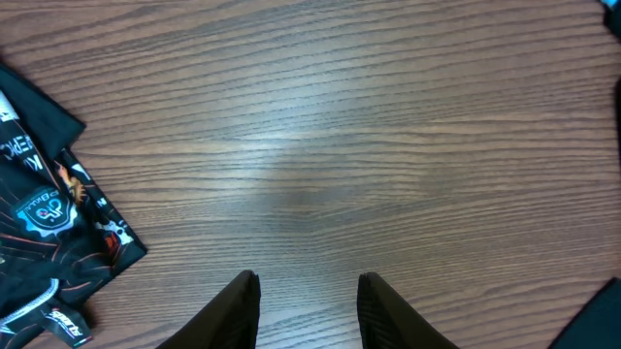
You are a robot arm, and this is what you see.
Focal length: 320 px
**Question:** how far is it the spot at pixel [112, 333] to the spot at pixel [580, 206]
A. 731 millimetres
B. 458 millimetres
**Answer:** B

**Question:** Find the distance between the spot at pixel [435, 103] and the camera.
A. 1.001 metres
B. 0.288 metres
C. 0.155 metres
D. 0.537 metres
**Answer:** B

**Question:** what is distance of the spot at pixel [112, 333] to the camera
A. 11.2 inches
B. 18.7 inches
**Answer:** A

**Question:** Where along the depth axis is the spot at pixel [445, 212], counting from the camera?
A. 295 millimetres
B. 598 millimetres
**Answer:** A

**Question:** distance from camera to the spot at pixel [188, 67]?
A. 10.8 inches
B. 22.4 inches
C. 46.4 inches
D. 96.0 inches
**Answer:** A

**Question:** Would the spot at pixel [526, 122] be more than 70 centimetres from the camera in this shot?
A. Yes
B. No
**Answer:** B

